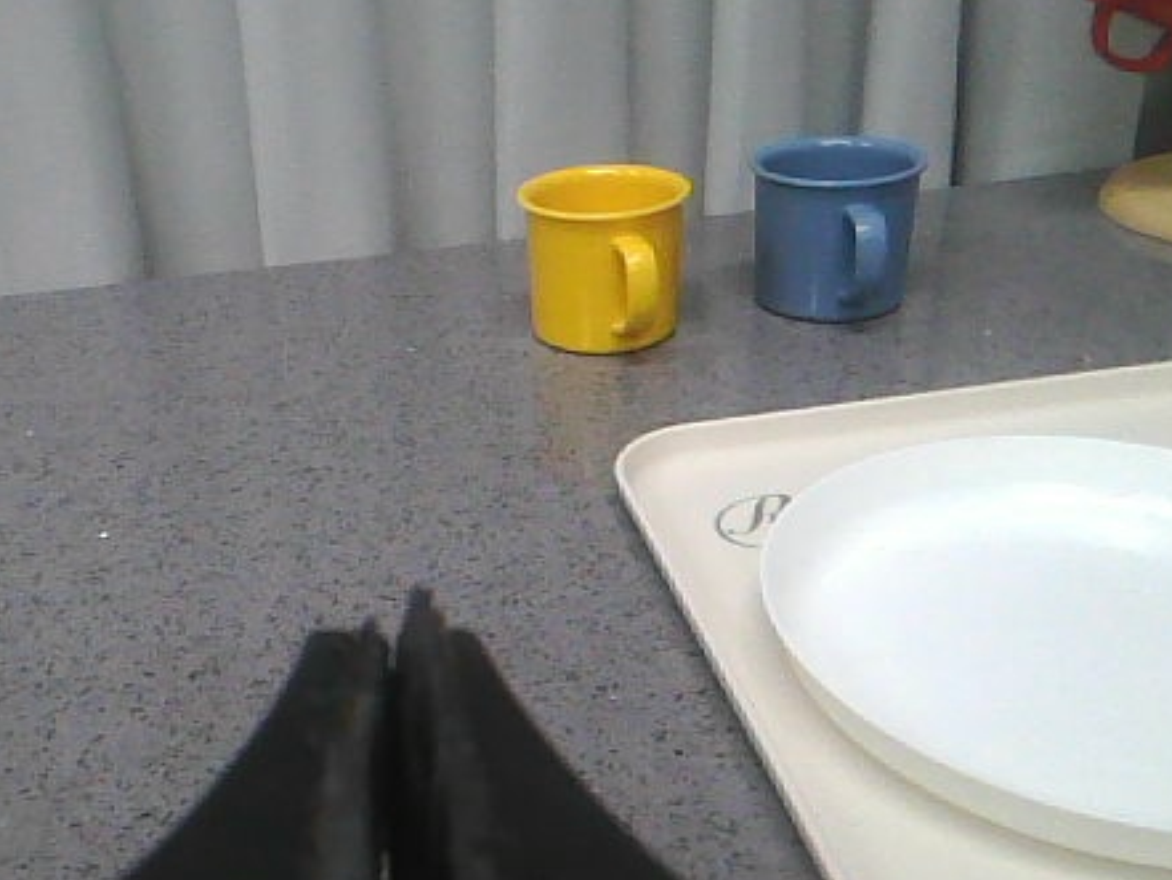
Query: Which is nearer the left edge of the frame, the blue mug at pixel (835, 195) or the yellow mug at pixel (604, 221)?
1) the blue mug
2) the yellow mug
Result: 2)
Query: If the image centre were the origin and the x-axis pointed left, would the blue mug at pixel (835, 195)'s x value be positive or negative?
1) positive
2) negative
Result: 2)
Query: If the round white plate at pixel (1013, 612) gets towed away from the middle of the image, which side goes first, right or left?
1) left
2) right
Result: 2)
